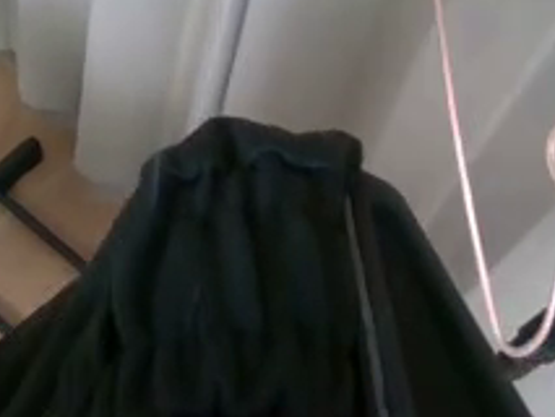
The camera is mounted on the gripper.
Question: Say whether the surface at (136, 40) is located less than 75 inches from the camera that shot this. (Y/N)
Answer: Y

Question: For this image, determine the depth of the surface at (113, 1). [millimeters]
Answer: About 1077 millimeters

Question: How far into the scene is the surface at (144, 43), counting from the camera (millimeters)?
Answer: About 1146 millimeters

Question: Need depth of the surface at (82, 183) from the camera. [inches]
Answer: About 59.0 inches

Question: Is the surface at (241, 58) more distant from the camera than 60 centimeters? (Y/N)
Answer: Y

